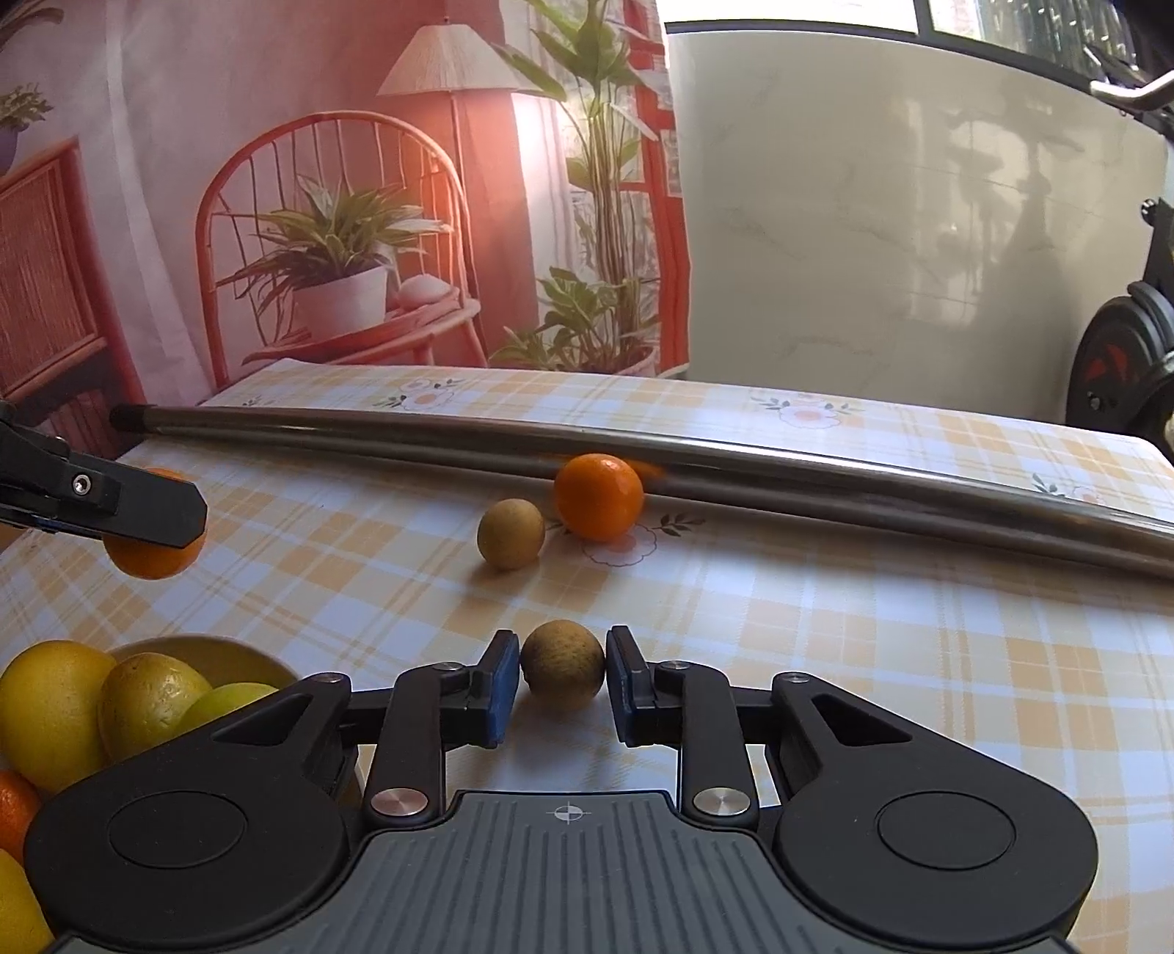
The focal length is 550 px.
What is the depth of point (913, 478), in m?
0.191
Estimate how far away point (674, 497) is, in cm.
25.0
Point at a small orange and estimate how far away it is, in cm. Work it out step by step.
Pixel: (596, 488)
Edge pixels: (554, 497), (643, 497)
Apparent span = 643 - 554 = 89 px
Real span ≈ 3.6 cm
Depth = focal length × real span / apparent span = 550 × 3.6 / 89 = 22.2 cm
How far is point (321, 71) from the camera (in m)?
0.507
